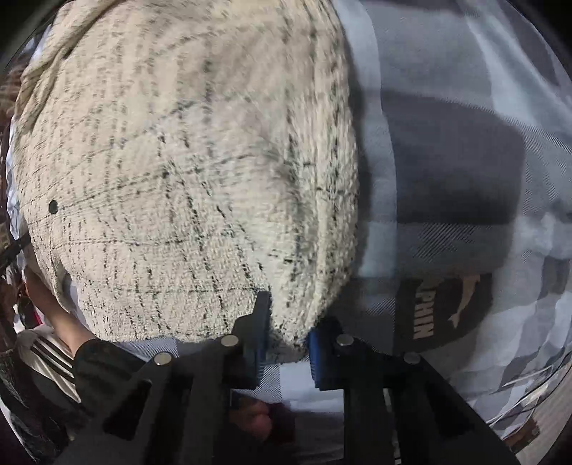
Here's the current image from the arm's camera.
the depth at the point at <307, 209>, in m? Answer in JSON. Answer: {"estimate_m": 0.084}
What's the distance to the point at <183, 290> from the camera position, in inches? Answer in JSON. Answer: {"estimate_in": 3.9}
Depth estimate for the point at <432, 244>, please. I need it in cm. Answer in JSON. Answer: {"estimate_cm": 8.0}
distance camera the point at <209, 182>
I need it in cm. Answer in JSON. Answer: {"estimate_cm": 9.0}
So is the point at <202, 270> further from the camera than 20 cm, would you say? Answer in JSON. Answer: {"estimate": false}
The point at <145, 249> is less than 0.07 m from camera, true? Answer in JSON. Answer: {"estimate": false}
